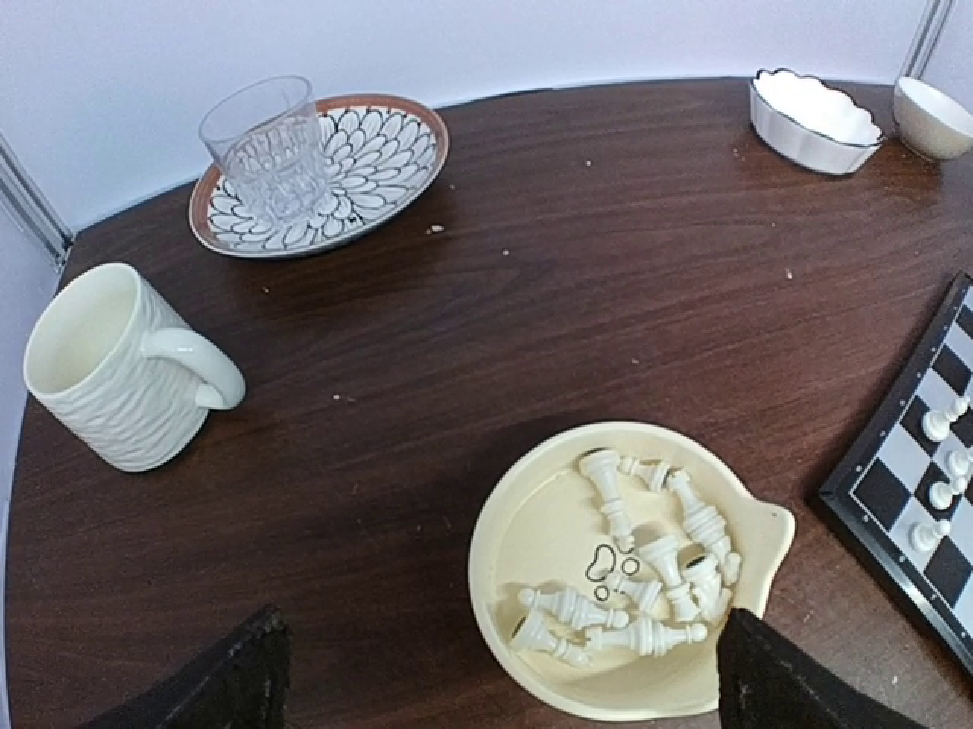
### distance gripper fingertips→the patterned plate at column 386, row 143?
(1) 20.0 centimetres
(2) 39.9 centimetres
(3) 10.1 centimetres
(2) 39.9 centimetres

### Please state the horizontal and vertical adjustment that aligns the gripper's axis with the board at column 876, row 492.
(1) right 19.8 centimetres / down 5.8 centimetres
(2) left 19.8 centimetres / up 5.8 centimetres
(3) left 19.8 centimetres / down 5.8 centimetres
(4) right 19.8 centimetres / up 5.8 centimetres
(1) right 19.8 centimetres / down 5.8 centimetres

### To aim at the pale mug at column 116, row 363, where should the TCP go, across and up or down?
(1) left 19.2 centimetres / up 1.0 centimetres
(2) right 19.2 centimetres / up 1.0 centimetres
(1) left 19.2 centimetres / up 1.0 centimetres

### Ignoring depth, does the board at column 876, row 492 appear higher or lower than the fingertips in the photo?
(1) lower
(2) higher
(2) higher

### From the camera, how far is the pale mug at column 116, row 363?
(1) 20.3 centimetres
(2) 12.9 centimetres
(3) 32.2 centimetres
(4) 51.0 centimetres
(1) 20.3 centimetres

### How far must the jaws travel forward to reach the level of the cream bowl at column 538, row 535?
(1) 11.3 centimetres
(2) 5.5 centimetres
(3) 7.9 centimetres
(1) 11.3 centimetres

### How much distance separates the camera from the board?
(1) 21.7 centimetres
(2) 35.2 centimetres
(1) 21.7 centimetres

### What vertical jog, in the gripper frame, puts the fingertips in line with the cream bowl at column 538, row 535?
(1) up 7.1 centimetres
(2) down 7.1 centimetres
(2) down 7.1 centimetres

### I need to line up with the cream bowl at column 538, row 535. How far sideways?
right 1.5 centimetres

